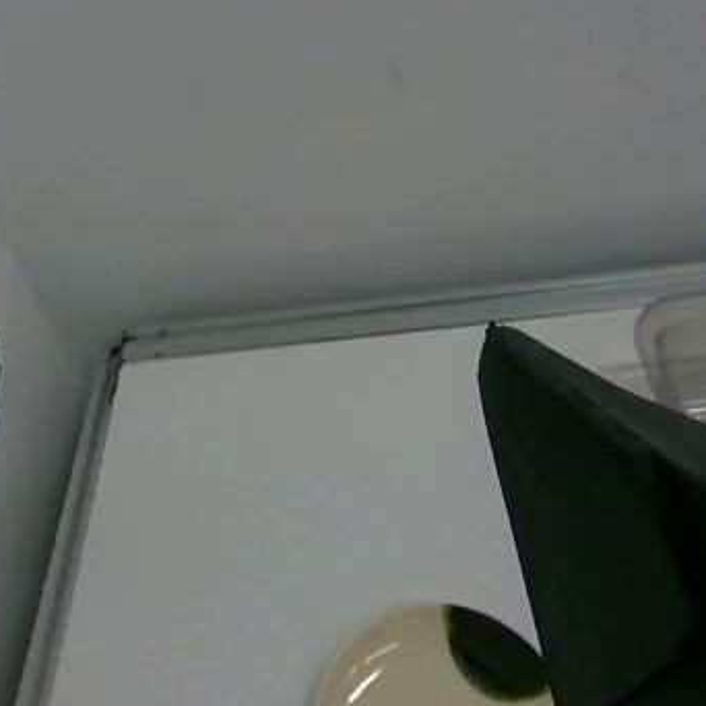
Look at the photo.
<question>Measure the sideways offset of the cream plate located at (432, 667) from the jaws. A rough figure will do. Reply in plain English.</question>
<answer>It comes to 99 mm to the right.</answer>
<question>Quick check: fingertips to the cream plate, along the approach axis, how far? A rough figure will do. Reply in plain English.</question>
<answer>Looks like 33 mm.</answer>
